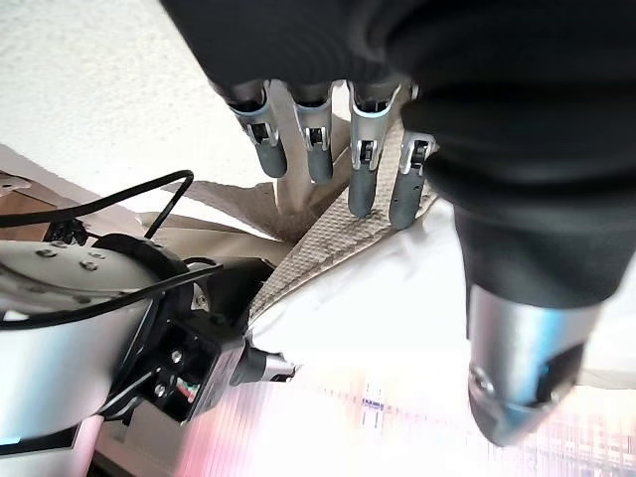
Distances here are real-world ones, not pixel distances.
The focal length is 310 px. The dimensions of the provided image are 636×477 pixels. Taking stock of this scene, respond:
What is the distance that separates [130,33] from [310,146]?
160 mm

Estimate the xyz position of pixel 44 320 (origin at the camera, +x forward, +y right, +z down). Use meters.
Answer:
(0.093, -0.084, 0.019)

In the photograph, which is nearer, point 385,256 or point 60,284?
point 60,284

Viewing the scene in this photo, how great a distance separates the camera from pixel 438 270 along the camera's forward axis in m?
0.169

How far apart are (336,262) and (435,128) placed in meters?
0.123

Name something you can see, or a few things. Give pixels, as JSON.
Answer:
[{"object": "beige woven strip", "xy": [328, 249]}]

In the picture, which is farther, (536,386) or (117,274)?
(117,274)

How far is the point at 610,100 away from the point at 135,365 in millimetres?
155

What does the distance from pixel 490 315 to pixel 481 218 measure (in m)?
0.028

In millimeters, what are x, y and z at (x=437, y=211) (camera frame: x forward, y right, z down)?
(153, 56, -22)

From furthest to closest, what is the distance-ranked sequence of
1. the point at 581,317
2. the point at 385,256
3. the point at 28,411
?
the point at 385,256
the point at 28,411
the point at 581,317

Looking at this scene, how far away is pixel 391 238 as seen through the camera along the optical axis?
16.7 cm

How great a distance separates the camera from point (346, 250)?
0.171 metres

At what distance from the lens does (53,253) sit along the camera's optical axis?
0.118m

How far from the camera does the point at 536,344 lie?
0.236 ft

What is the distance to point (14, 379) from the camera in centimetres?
9.4

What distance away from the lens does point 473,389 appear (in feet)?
0.301

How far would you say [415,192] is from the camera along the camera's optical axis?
14.2cm
